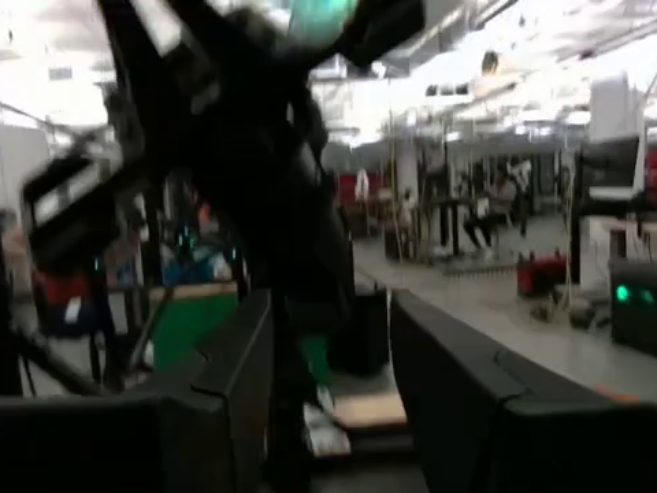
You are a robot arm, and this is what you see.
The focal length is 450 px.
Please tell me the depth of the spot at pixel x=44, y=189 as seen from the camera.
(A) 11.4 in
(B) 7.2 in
(B)
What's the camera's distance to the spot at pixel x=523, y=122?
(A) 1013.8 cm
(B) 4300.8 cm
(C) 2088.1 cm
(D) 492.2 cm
(D)
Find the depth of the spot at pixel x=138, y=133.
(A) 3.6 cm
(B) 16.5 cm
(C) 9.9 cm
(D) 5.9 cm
(B)
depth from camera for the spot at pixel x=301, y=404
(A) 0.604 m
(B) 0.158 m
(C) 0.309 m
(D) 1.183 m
(A)
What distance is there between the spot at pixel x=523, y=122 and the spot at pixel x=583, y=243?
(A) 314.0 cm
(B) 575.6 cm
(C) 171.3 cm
(C)
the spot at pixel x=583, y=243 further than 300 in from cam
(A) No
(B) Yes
(A)
